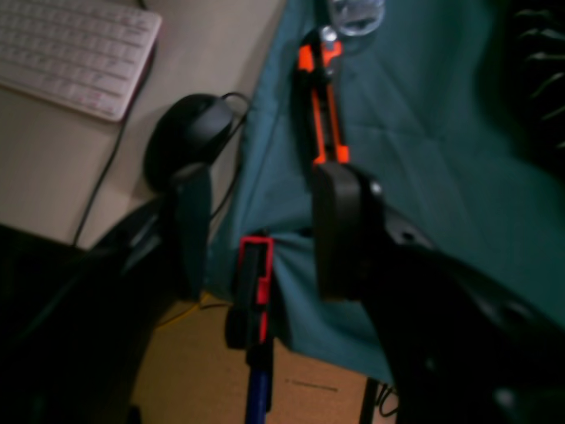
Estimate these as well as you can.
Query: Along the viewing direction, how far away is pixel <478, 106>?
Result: 290 mm
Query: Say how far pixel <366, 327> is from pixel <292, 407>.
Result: 828 mm
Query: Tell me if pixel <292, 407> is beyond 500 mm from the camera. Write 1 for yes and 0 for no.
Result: 1
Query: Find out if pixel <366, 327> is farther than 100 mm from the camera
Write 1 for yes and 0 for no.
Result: 1
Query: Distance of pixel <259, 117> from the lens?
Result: 304 mm
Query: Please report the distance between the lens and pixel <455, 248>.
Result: 263 mm
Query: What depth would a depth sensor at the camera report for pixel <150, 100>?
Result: 335 mm
